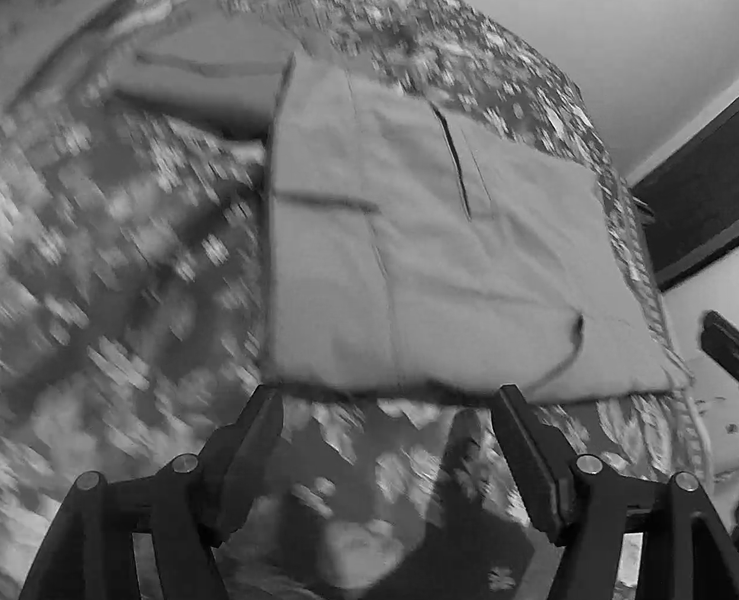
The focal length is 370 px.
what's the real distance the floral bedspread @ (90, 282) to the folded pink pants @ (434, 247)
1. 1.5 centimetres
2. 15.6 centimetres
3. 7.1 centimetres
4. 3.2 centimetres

2. 15.6 centimetres

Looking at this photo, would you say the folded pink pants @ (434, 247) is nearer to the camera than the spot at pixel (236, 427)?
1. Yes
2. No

2. No

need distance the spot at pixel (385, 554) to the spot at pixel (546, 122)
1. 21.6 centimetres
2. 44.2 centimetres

2. 44.2 centimetres

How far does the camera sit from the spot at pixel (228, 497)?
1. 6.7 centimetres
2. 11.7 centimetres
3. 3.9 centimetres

1. 6.7 centimetres

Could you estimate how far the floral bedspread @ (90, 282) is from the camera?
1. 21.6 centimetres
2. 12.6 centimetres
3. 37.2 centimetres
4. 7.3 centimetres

2. 12.6 centimetres

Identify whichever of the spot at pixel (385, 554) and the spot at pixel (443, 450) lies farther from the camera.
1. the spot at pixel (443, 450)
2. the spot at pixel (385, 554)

1. the spot at pixel (443, 450)

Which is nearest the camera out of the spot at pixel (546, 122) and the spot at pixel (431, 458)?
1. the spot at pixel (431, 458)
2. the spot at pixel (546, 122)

1. the spot at pixel (431, 458)

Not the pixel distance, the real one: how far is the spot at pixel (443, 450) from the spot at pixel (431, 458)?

0.5 centimetres

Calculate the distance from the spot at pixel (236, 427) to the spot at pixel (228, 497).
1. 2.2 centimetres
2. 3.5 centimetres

1. 2.2 centimetres

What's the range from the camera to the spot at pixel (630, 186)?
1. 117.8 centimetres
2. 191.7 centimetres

2. 191.7 centimetres

